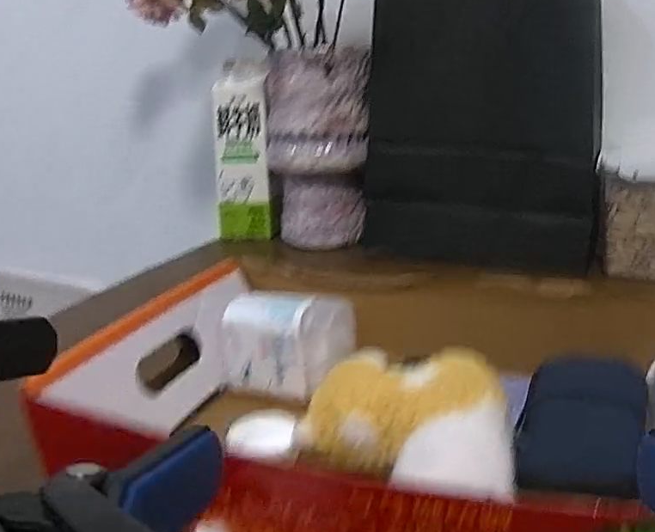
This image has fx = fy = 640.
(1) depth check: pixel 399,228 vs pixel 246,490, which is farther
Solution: pixel 399,228
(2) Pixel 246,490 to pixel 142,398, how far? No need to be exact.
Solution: around 14 cm
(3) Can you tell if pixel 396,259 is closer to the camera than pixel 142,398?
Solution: no
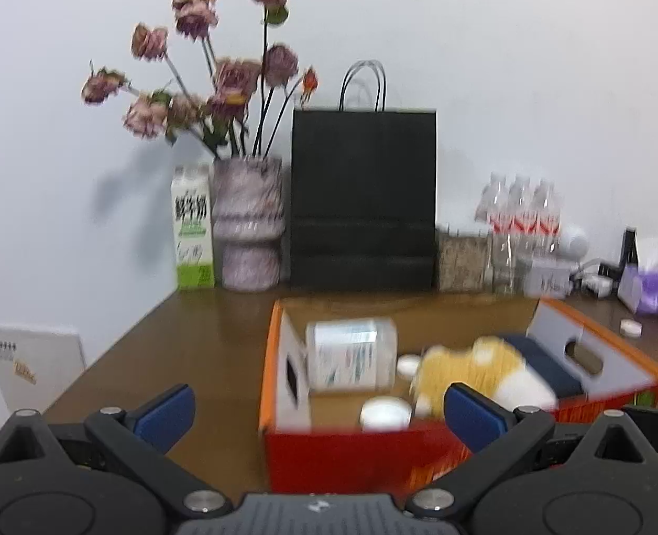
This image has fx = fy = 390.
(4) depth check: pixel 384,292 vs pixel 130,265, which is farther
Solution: pixel 130,265
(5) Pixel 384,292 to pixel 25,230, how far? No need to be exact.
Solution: around 91 cm
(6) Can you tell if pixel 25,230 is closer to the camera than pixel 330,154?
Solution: no
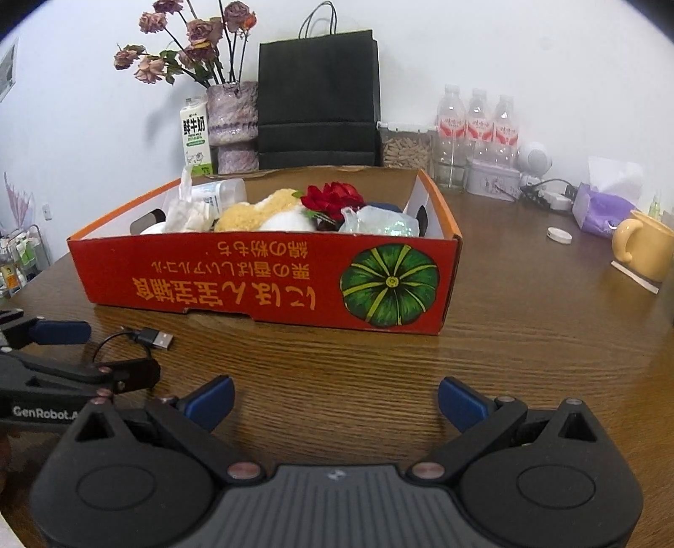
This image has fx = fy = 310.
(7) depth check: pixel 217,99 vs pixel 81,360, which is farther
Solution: pixel 217,99
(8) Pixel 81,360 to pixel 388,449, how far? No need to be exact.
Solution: around 23 cm
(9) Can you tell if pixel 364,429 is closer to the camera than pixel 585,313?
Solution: yes
